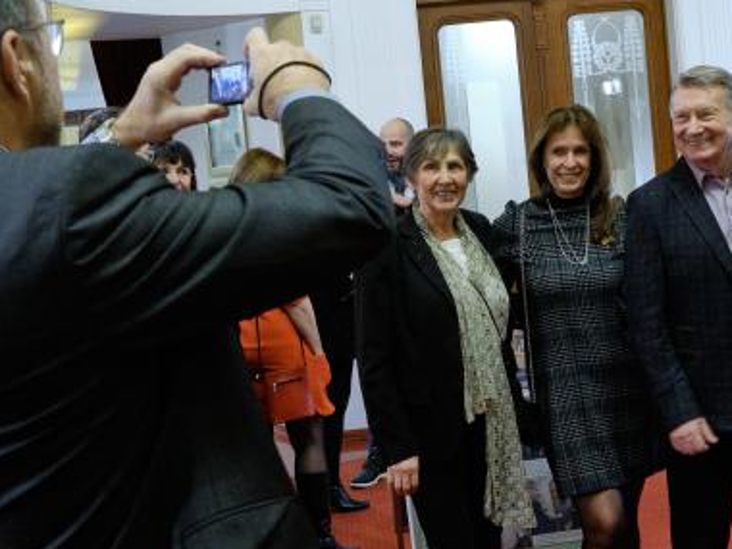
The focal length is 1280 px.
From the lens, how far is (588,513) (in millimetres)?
3157

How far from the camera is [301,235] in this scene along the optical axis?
1.08 m

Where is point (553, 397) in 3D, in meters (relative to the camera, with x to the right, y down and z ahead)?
(0.47, 0.31, 3.19)

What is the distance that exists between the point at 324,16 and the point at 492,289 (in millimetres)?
4569

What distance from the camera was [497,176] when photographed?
8.06 m

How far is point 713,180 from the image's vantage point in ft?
10.1

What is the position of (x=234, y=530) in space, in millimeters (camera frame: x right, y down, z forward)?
(-115, 223, 1125)

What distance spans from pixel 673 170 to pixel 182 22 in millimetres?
5128

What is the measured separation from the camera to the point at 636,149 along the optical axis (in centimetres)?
813

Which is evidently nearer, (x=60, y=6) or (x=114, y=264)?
(x=114, y=264)

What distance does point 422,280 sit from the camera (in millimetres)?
3130

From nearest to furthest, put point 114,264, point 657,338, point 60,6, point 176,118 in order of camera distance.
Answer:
point 114,264
point 176,118
point 657,338
point 60,6

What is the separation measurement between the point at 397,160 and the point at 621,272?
254 centimetres

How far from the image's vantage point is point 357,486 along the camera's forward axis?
5.99m

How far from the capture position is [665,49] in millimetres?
8036

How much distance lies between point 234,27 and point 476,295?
17.6 ft

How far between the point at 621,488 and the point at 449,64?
516 centimetres

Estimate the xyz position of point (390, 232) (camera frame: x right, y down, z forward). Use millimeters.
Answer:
(22, -38, 1145)

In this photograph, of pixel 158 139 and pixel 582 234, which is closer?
pixel 158 139

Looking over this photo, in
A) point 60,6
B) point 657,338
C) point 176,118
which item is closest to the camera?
point 176,118

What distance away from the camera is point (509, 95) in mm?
8009

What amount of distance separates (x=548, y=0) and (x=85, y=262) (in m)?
7.26
